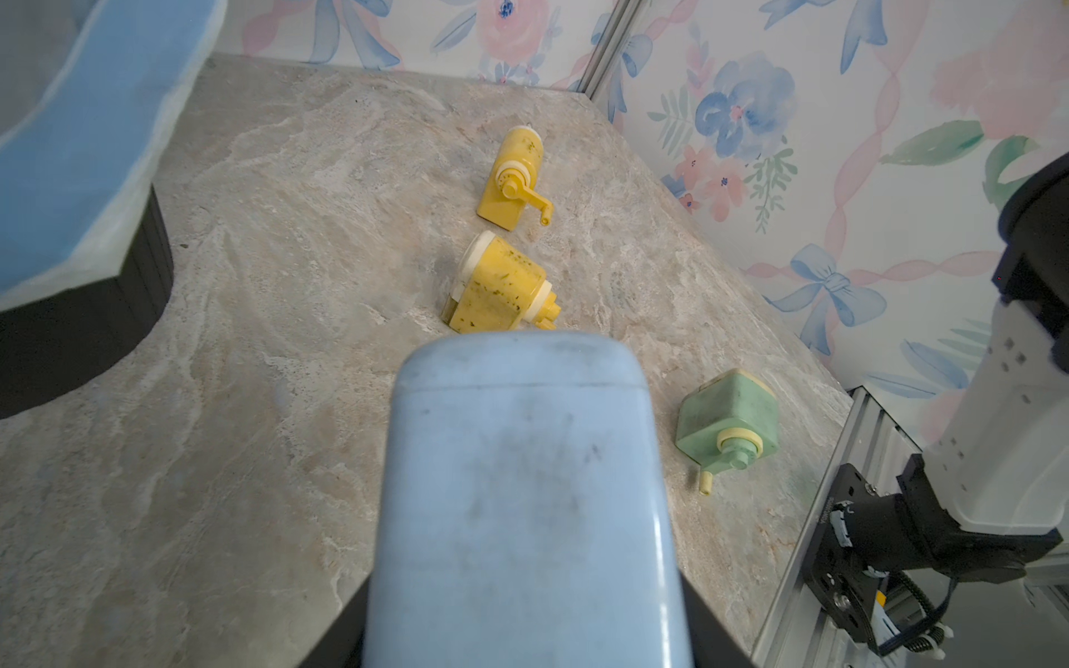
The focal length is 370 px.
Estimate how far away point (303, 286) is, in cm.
30.0
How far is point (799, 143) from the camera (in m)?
0.579
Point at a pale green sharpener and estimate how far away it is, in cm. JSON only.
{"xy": [729, 413], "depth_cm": 32.9}
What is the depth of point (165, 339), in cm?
24.2
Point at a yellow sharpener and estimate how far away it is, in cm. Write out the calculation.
Position in the image: (503, 293)
Edge pixels: (457, 275), (559, 313)
Size in the image = sqrt((559 - 457)^2 + (313 - 275)^2) = 109 px
True size ≈ 8.6 cm
Depth = focal length * true size / size in the image = 370 * 8.6 / 109 = 29.2 cm
